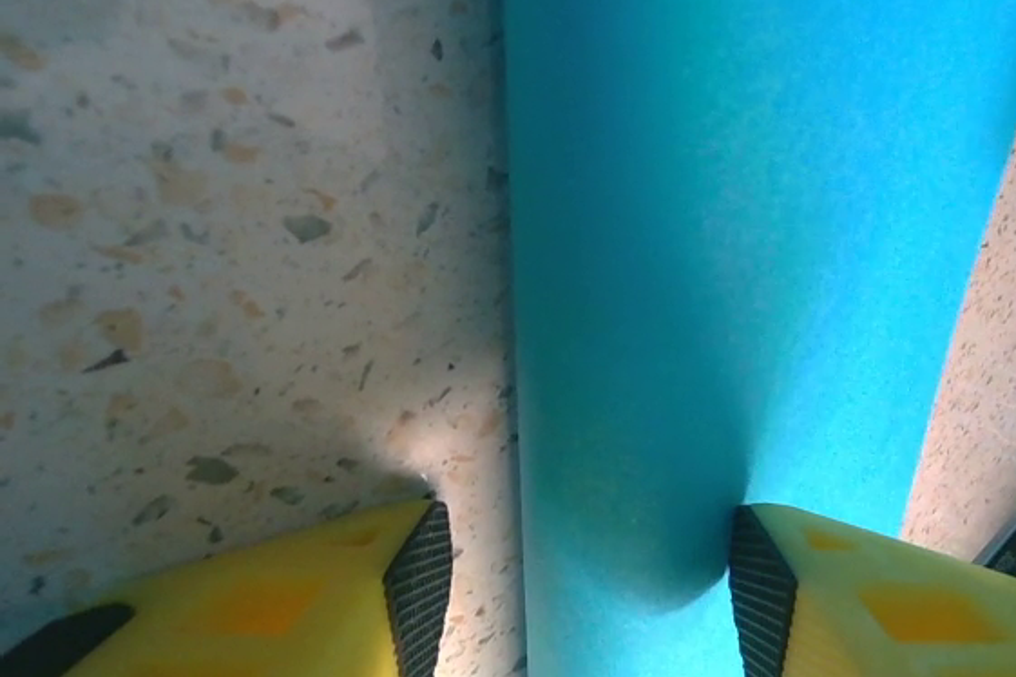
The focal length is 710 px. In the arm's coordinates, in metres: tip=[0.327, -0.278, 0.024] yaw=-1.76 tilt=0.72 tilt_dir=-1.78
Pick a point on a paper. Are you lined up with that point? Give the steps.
Paper: at (777, 167)
Going straight down, the gripper lands at: (589, 533)
Error right in the picture ≈ 0.017 m
Error up in the picture ≈ 0.049 m
Picture right, in the arm's axes = (cos(yaw), sin(yaw)) = (cos(-1.76), sin(-1.76)) = (-0.188, -0.982)
Picture up, in the arm's axes = (-sin(yaw), cos(yaw)) = (0.982, -0.188)
Move = error right * picture right + error up * picture up = 0.017 * (-0.188, -0.982) + 0.049 * (0.982, -0.188) = (0.045, -0.026) m
Goal = tip + move = (0.327, -0.278) + (0.045, -0.026) = (0.372, -0.304) m
Distance to move = sqrt(0.045^2 + (-0.026)^2) = 0.052 m
Lined up (within 0.02 m)? 0.052 >= 0.02, so no
